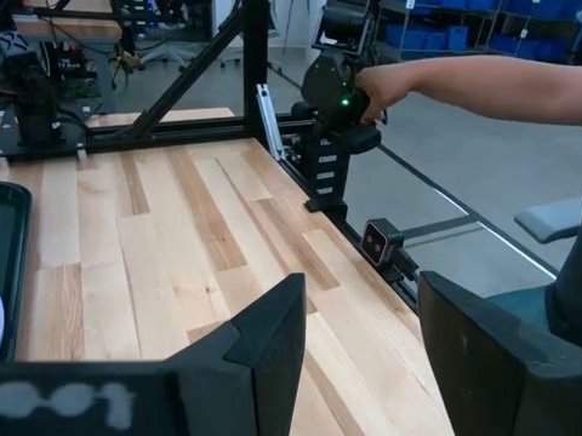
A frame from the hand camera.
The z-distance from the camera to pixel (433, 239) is 202cm.
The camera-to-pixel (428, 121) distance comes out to 355cm.
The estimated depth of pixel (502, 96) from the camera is 49cm.
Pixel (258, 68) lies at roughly 74cm from the camera.
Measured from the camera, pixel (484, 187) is 252cm away.
